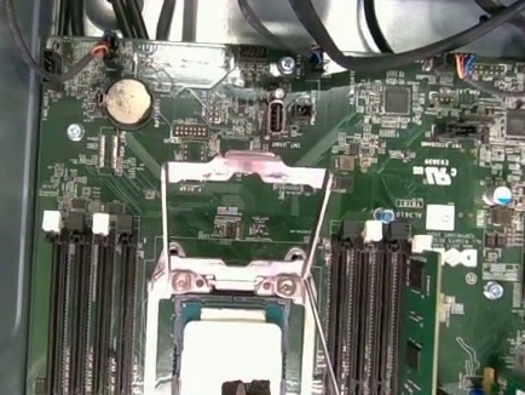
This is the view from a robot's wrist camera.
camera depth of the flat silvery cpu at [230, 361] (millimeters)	206
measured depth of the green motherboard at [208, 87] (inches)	8.6
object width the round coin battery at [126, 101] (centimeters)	2.1
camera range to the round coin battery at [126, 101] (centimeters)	21.1
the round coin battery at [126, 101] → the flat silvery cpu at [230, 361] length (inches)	4.8
